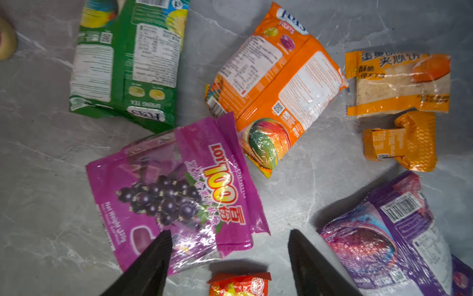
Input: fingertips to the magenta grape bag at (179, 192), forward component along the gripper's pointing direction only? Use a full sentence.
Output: Along the tool axis, the magenta grape bag at (179, 192) sits beyond the tool tip by 7.0 cm.
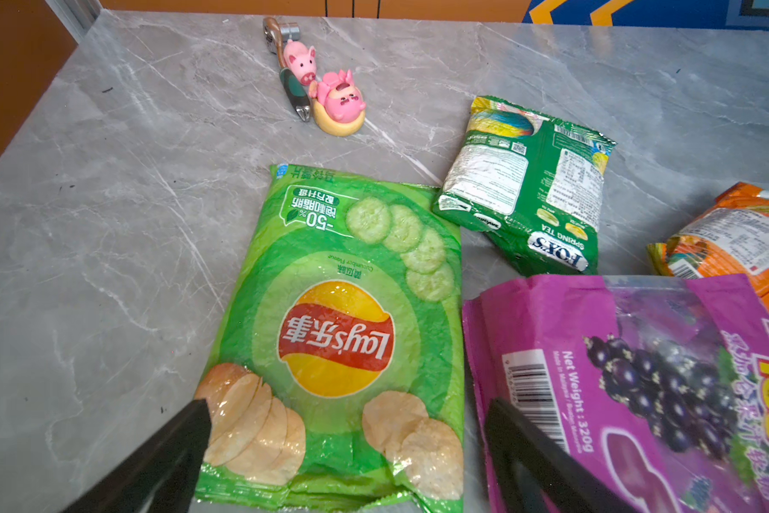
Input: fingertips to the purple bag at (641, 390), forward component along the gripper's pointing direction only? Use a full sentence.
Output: Along the tool axis, the purple bag at (641, 390) sits beyond the tool tip by 3.7 cm.
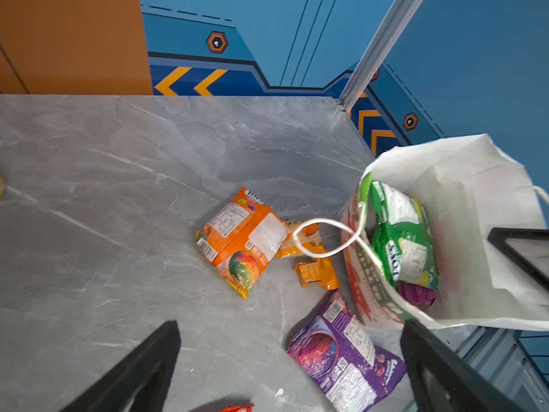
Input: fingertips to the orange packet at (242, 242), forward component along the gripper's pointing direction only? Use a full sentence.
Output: Along the tool axis, the orange packet at (242, 242) sits beyond the tool tip by 25.0 cm.
